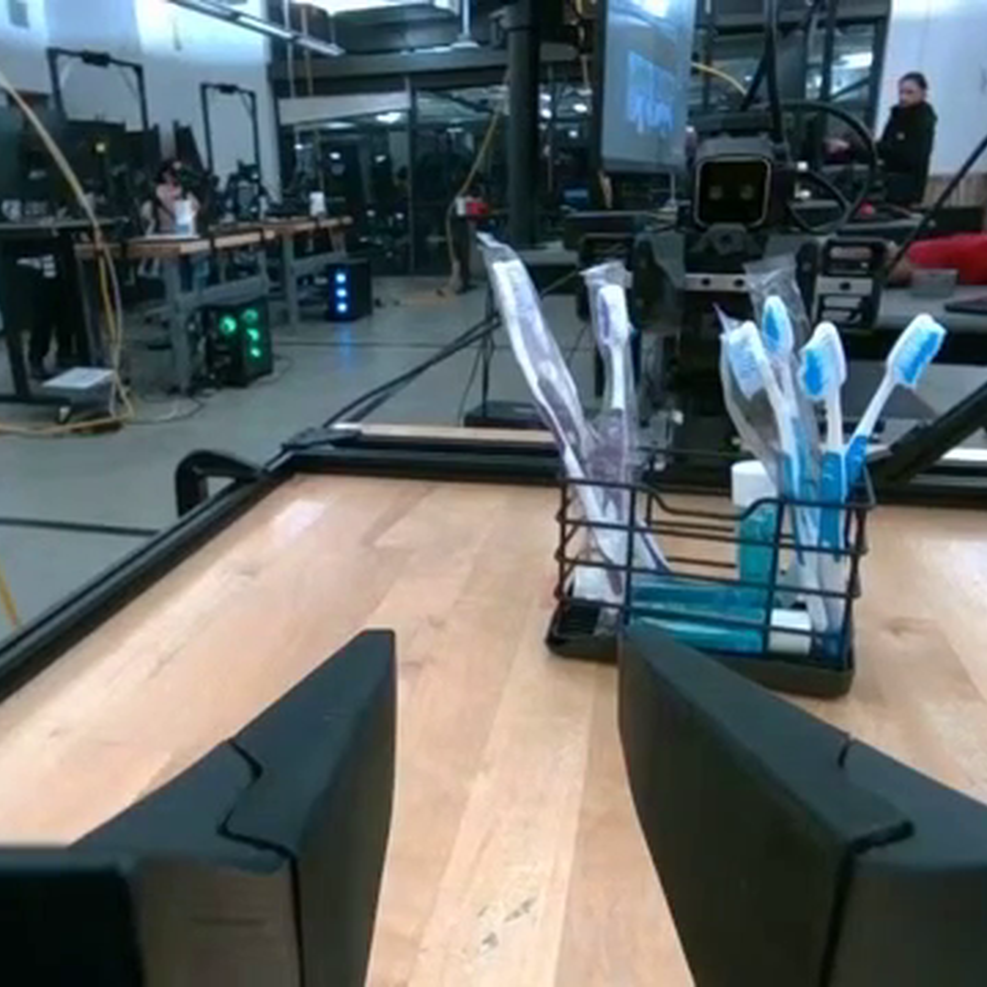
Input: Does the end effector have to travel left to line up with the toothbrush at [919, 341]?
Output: No.
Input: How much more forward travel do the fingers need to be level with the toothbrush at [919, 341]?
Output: 32.4 centimeters.
